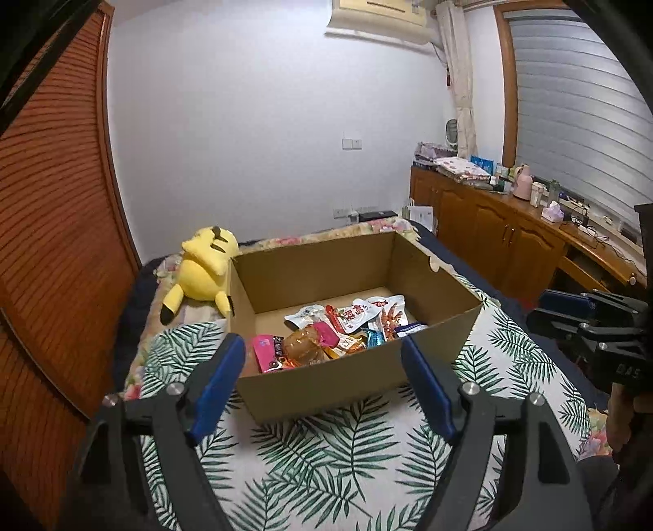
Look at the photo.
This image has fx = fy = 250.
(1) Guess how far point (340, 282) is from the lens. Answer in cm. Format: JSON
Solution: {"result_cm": 48.0}
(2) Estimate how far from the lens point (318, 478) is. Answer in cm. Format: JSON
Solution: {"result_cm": 21.1}
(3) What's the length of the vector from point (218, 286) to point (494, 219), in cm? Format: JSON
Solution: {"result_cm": 161.1}
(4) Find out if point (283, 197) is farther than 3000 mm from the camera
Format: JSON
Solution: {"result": false}
